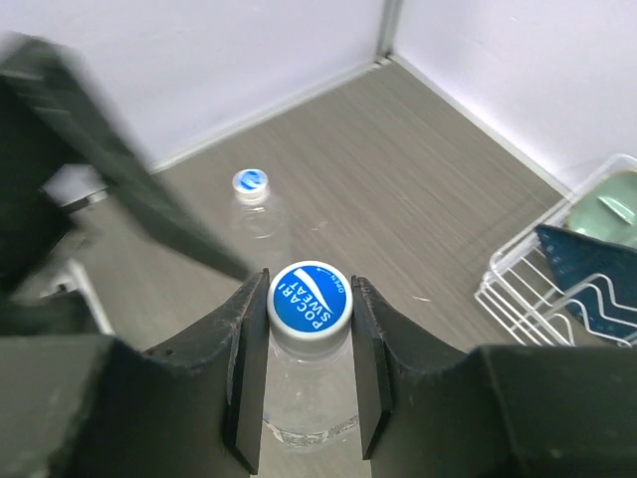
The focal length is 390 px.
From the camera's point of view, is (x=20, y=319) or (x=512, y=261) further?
(x=512, y=261)

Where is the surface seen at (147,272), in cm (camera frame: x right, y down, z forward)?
(-24.9, 4.9, 56.2)

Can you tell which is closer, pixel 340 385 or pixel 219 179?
pixel 340 385

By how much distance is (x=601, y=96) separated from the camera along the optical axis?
56.5 cm

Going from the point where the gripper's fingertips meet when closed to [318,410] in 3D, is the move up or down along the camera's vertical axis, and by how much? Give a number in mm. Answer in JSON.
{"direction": "down", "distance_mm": 51}

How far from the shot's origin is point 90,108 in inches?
5.83

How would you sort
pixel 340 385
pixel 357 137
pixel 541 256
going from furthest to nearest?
pixel 357 137
pixel 541 256
pixel 340 385

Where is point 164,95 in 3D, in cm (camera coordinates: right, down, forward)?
(-25.5, -23.6, 63.6)

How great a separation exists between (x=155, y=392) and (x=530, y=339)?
1.887 feet

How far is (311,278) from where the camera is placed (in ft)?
0.43

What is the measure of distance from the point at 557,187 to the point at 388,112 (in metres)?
0.33

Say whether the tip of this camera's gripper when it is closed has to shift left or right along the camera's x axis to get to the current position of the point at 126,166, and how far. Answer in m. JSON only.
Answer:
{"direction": "left", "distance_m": 0.077}

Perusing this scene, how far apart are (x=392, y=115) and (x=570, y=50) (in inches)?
11.45

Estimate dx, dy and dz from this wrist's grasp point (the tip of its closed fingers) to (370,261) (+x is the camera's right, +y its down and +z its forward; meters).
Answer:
(0.078, 0.016, 0.432)

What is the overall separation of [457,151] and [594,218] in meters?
0.24

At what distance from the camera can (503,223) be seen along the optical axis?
622mm

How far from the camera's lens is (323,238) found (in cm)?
59.9

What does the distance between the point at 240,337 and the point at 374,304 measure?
0.04 m

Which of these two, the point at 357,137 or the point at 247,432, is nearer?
the point at 247,432

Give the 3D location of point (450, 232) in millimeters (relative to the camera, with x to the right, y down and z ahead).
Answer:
(205, -9, 611)

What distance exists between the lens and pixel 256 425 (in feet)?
0.36

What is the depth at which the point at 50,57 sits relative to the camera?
0.14 metres

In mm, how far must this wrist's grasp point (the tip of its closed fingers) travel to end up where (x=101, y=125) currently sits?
104

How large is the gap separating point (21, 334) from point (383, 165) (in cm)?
58.2

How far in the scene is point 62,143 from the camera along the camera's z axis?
159mm

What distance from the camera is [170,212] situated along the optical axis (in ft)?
0.56

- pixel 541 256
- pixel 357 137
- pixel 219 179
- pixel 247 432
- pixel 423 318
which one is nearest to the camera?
pixel 247 432
